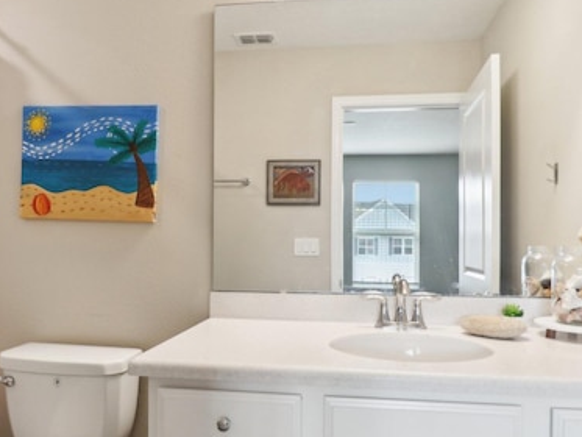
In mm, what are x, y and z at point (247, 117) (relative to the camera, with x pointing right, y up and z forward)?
(-151, 343, 1749)

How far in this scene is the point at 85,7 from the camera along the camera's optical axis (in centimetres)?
185

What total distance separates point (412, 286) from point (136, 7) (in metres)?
1.37

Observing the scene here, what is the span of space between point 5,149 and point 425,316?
1628 mm

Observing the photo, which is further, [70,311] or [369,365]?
[70,311]

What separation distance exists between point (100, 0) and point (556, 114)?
5.24 ft

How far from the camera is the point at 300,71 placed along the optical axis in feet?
5.68

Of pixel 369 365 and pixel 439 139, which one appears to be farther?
pixel 439 139

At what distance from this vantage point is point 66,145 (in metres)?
1.82

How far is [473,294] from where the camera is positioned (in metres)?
1.65

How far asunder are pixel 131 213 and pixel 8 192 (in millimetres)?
502

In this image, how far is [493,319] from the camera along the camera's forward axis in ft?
4.87

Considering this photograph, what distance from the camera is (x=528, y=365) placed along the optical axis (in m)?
1.15

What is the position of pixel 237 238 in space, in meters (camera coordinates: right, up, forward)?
(-0.18, -0.07, 1.74)

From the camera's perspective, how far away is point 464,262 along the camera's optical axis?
1.66 m

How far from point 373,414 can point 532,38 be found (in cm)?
126

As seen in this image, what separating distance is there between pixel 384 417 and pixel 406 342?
45 centimetres

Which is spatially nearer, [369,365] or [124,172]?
[369,365]

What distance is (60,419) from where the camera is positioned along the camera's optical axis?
157 cm

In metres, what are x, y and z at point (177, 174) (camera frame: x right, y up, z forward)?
(-0.40, 0.16, 1.79)

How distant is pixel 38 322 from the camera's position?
72.2 inches
